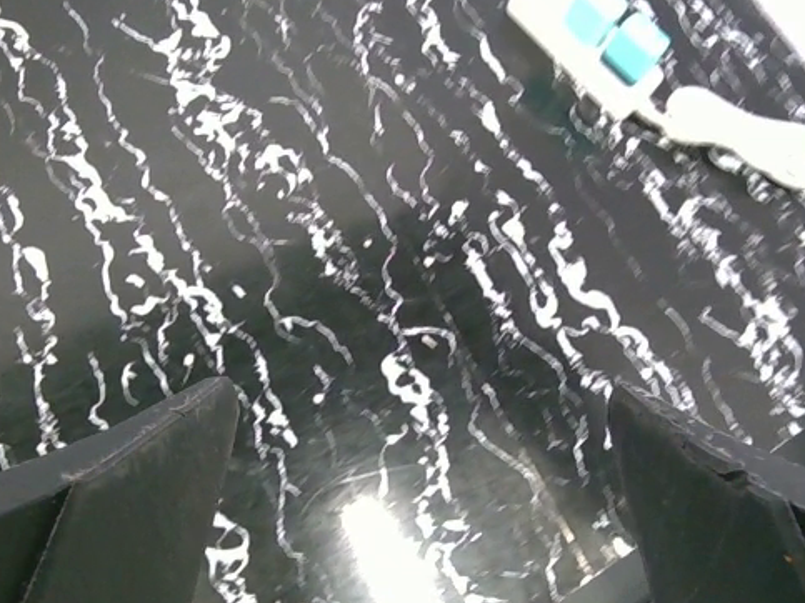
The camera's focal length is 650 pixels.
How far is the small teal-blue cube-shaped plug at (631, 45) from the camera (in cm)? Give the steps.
True size ≈ 4.7 cm
Edges: (615, 29), (654, 68)
Apparent size = sqrt((654 - 615)^2 + (68 - 29)^2) = 55 px
Depth = focal length * true size / apparent size = 650 * 4.7 / 55 = 55.5 cm
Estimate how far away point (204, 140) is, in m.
0.493
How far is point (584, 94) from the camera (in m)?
0.601
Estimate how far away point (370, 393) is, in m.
0.455
